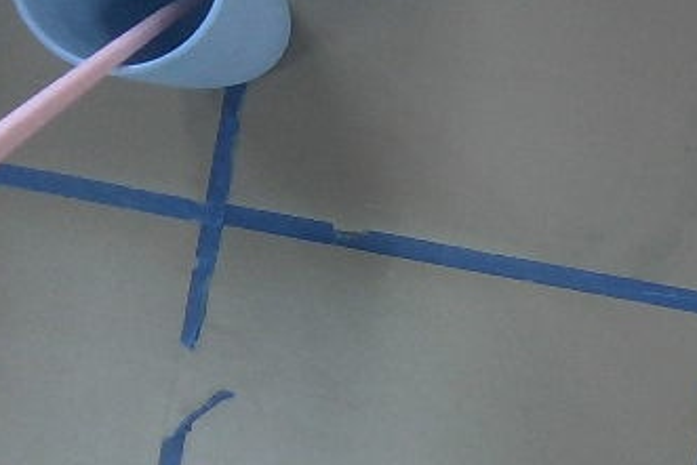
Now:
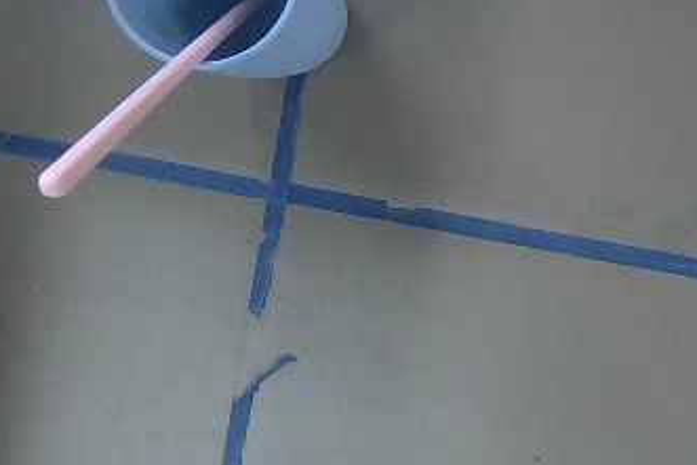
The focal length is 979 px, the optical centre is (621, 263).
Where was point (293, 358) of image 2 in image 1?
[229, 395]
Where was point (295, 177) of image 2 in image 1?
[233, 198]
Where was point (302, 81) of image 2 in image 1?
[241, 92]
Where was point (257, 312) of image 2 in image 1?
[190, 344]
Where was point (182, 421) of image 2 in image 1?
[105, 464]
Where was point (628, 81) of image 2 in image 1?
[596, 94]
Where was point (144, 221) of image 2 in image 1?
[66, 245]
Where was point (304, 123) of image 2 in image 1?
[243, 138]
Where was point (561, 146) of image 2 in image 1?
[523, 164]
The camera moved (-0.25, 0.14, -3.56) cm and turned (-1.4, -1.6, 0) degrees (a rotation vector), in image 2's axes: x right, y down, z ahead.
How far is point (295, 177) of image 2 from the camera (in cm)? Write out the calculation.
Same point in image 1: (233, 198)
Lens distortion: small
With the camera's turn undone = (233, 198) rotated by (1.4, 1.6, 0) degrees = (264, 175)
Shift in x = 264 − 295 = -31 px
Pixels from centre = 264 − 621 = -357 px
Depth = (focal length × move right − pixels from centre × move ahead) / shift = (979 × (-0.25) − (-357) × (-3.56)) / (-31) = (-244.75 − 1270.92) / (-31) = -1515.67 / (-31) = 48.9 cm
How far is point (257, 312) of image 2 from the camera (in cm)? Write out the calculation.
Same point in image 1: (190, 344)
Lens distortion: small
With the camera's turn undone = (190, 344) rotated by (1.4, 1.6, 0) degrees = (223, 319)
Shift in x = 223 − 257 = -34 px
Pixels from centre = 223 − 621 = -398 px
Depth = (focal length × move right − pixels from centre × move ahead) / shift = (979 × (-0.25) − (-398) × (-3.56)) / (-34) = (-244.75 − 1416.88) / (-34) = -1661.63 / (-34) = 48.9 cm
